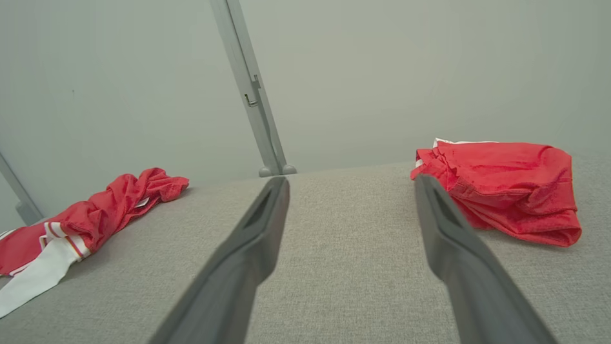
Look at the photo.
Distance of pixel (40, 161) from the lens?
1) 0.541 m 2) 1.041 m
2)

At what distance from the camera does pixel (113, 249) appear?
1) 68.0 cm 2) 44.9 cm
2)

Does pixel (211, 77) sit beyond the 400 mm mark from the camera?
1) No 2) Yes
2)

